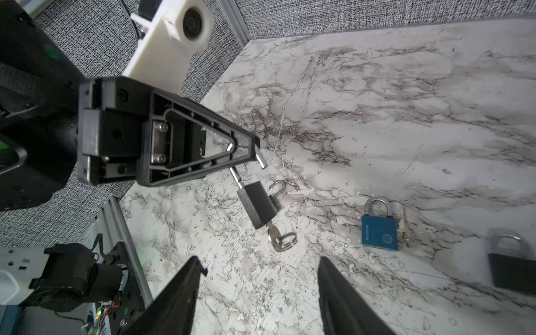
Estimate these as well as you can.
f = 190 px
State which side of the image the blue padlock at [378, 229] should be moved toward to align with the gripper. left
To bring the blue padlock at [378, 229] to the small black padlock at [257, 203], should the robot move it toward the left or the right side of the image? left
in terms of distance from the camera, is the small black padlock at [257, 203] farther or closer than the blue padlock at [378, 229]? closer
